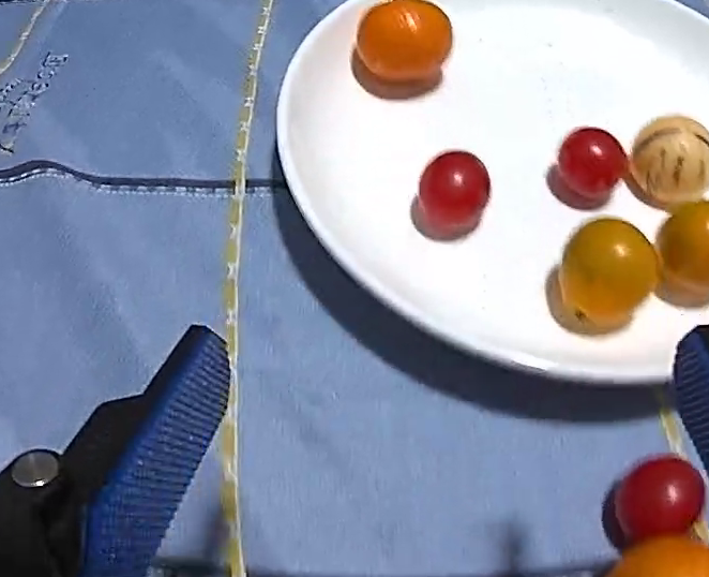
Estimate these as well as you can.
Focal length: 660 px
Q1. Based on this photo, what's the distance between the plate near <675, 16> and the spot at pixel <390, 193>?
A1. 200 mm

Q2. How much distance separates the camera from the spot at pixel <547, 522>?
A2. 206 mm

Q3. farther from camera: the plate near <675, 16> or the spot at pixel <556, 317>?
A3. the plate near <675, 16>

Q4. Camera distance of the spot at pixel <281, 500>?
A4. 211 mm

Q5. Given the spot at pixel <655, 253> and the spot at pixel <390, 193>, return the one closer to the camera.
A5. the spot at pixel <655, 253>

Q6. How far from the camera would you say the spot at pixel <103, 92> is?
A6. 322 mm

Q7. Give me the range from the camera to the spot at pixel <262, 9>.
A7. 360 mm

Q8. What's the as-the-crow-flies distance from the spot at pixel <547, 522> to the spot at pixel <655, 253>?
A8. 103 mm

